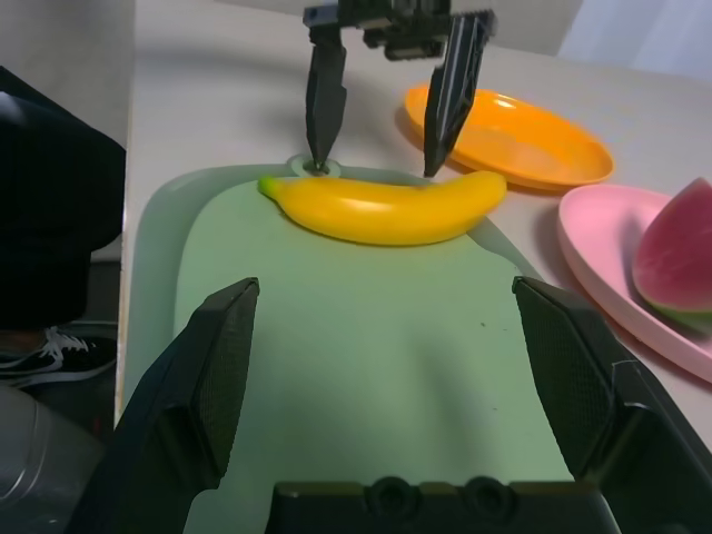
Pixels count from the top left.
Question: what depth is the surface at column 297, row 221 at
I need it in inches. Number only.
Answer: 9.8

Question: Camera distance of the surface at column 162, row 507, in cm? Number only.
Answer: 7.5

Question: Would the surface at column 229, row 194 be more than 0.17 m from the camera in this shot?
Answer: Yes

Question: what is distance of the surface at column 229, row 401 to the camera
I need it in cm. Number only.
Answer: 9.8

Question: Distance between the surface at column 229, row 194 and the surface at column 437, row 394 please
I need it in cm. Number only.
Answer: 16.7

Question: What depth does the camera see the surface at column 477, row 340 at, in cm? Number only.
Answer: 21.6

